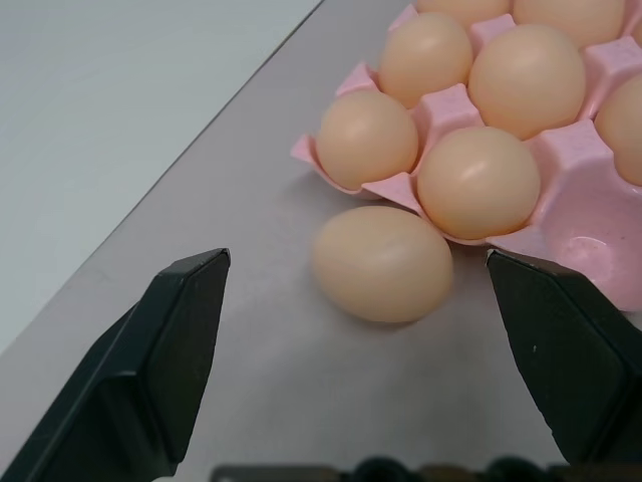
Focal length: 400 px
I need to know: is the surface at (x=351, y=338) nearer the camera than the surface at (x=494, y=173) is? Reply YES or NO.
NO
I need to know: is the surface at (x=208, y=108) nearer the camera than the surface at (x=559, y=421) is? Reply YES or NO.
NO
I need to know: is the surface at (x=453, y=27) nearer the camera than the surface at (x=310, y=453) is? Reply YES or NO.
NO
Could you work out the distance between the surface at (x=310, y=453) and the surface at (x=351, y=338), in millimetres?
38
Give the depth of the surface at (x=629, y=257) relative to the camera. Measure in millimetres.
130
